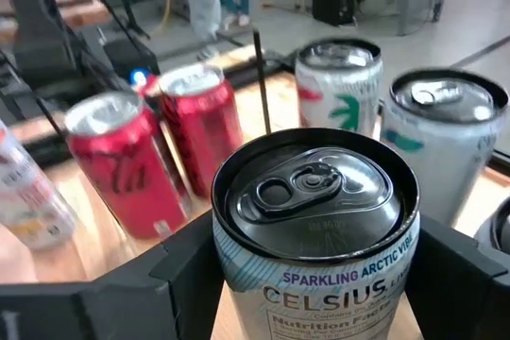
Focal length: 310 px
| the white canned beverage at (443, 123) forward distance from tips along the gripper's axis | 4.0 cm. |
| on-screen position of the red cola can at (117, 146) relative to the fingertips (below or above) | Above. |
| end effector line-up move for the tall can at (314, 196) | Left: 0.4 cm, up: 2.1 cm. |
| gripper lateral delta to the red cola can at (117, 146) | Left: 13.0 cm. |
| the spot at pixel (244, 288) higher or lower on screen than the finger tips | Lower. |
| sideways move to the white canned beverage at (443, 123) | Right: 5.9 cm. |
